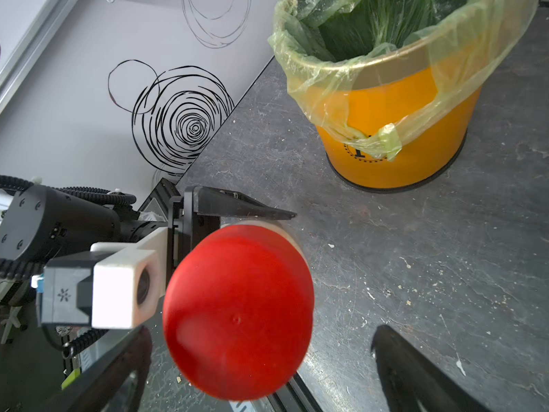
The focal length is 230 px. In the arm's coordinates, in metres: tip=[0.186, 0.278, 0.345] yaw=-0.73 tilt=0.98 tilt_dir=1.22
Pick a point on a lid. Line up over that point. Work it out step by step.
Lid: at (236, 321)
Going straight down, the gripper lands at: (265, 336)
Gap right in the image ≈ -0.007 m
Gap up in the image ≈ 0.005 m
Image right, in the arm's axes = (cos(yaw), sin(yaw)) = (cos(-0.73), sin(-0.73)) = (0.745, -0.667)
Image up, in the arm's axes = (-sin(yaw), cos(yaw)) = (0.667, 0.745)
Move = gap right × image right + gap up × image up = -0.007 × (0.745, -0.667) + 0.005 × (0.667, 0.745) = (-0.002, 0.008) m
Target = tip + move = (0.186, 0.278) + (-0.002, 0.008) = (0.184, 0.286) m
Distance to move = √((-0.002)² + 0.008²) = 0.008 m
Lined up to begin with (within 0.02 m)? 0.008 < 0.02, so yes
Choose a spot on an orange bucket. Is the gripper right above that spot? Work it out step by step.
Orange bucket: at (394, 125)
Going straight down, the gripper lands at: (265, 336)
Gap right in the image ≈ 0.079 m
Gap up in the image ≈ 0.178 m
Image right, in the arm's axes = (cos(yaw), sin(yaw)) = (cos(-0.73), sin(-0.73)) = (0.745, -0.667)
Image up, in the arm's axes = (-sin(yaw), cos(yaw)) = (0.667, 0.745)
Move = gap right × image right + gap up × image up = 0.079 × (0.745, -0.667) + 0.178 × (0.667, 0.745) = (0.178, 0.080) m
Target = tip + move = (0.186, 0.278) + (0.178, 0.080) = (0.364, 0.358) m
Distance to move = √(0.178² + 0.080²) = 0.195 m
Lined up (within 0.02 m)? 0.195 ≥ 0.02, so no
